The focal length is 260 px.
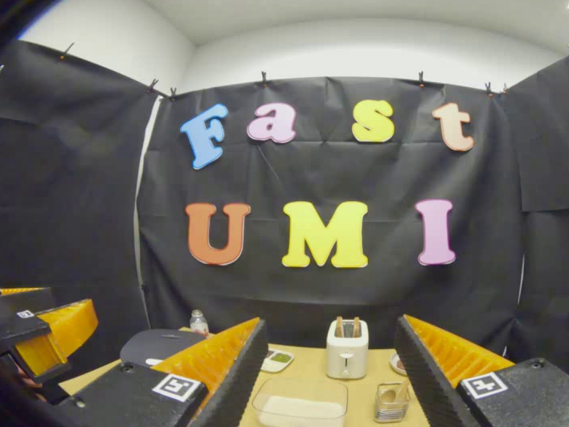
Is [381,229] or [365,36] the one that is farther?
[365,36]

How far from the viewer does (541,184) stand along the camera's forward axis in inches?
29.15

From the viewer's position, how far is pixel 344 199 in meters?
1.099

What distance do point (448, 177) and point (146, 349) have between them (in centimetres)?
134.0

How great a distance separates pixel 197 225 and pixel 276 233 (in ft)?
1.208

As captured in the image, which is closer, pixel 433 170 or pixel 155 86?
pixel 433 170

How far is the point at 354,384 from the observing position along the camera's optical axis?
1.927 feet

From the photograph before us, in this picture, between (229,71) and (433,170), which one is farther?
(229,71)

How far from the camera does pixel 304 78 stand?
1243 mm

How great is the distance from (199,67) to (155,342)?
7.509ft

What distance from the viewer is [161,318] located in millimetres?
1113

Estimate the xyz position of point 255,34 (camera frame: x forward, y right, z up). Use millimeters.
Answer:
(1826, -351, 1850)

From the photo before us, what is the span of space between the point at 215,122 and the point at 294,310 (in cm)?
107.7

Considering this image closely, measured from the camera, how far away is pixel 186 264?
1.111 metres

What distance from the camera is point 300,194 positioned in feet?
3.719

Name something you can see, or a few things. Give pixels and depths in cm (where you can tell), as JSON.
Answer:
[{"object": "small clear chopstick holder", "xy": [390, 401]}, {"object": "white toaster", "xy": [346, 349], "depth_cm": 62.5}, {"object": "rice cooker", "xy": [157, 346], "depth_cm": 50.1}]

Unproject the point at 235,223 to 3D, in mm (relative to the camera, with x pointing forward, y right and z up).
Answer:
(1127, -216, -51)

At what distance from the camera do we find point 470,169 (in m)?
0.971
